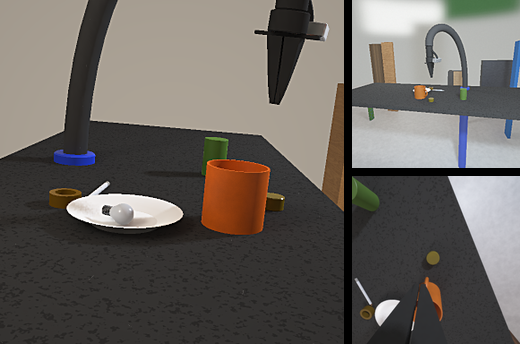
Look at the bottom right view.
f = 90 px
The move that takes the tool tip to the cylinder seen at (433, 258), in its own frame, is 2.6 centimeters to the right, 0.2 centimeters up and 15.1 centimeters forward.
To bring the tool in line with the roll of tape, nudge it left.
Seen from the wrist camera, the pen is offset from the fingertips by 23.2 centimeters to the left.
The fingertips would come level with the roll of tape after a forward move of 17.6 centimeters.
